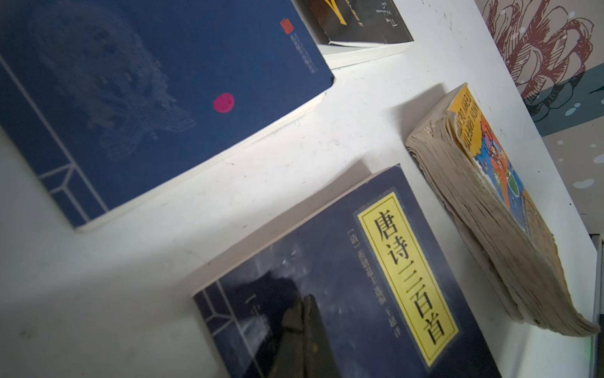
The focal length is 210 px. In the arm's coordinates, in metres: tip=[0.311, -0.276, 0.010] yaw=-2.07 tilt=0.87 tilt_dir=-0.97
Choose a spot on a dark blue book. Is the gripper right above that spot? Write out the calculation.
Dark blue book: pixel (361, 256)
Where the gripper would land: (290, 301)
Error right in the picture ≈ 0.035 m
Error up in the picture ≈ 0.020 m
Picture right, in the arm's axes = (cos(yaw), sin(yaw)) = (cos(-2.07), sin(-2.07)) = (-0.479, -0.878)
Picture up, in the arm's axes = (-sin(yaw), cos(yaw)) = (0.878, -0.479)
Move = error right · picture right + error up · picture up = 0.035 · (-0.479, -0.878) + 0.020 · (0.878, -0.479) = (0.001, -0.040) m
Target = tip + move = (0.311, -0.276) + (0.001, -0.040) = (0.312, -0.316) m
Distance to move = √(0.001² + (-0.040)²) = 0.040 m
Lined up (within 0.02 m)? 0.040 ≥ 0.02, so no
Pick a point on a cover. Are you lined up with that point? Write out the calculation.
Cover: pixel (368, 21)
Where the gripper would land: (290, 301)
Error right in the picture ≈ 0.064 m
Error up in the picture ≈ 0.196 m
Picture right, in the arm's axes = (cos(yaw), sin(yaw)) = (cos(-2.07), sin(-2.07)) = (-0.479, -0.878)
Picture up, in the arm's axes = (-sin(yaw), cos(yaw)) = (0.878, -0.479)
Move = error right · picture right + error up · picture up = 0.064 · (-0.479, -0.878) + 0.196 · (0.878, -0.479) = (0.141, -0.150) m
Target = tip + move = (0.311, -0.276) + (0.141, -0.150) = (0.452, -0.426) m
Distance to move = √(0.141² + (-0.150)²) = 0.206 m
Lined up (within 0.02 m)? 0.206 ≥ 0.02, so no
